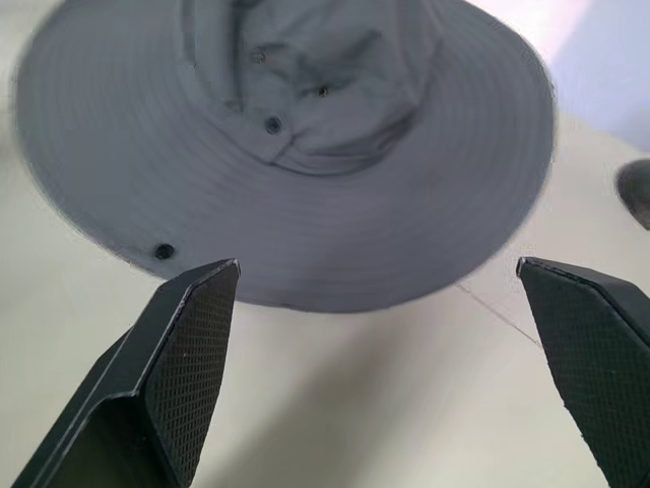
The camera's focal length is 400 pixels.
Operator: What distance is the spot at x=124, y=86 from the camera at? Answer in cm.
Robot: I'd estimate 18.4 cm.
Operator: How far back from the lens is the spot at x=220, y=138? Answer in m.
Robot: Somewhere near 0.186 m.
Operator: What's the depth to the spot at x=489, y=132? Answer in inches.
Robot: The spot at x=489, y=132 sits about 8.5 in away.
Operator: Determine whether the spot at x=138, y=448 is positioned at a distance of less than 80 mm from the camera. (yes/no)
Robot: yes
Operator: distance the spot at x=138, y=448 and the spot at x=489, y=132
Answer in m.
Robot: I get 0.216 m.
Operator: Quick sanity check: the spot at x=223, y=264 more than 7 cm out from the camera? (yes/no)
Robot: yes
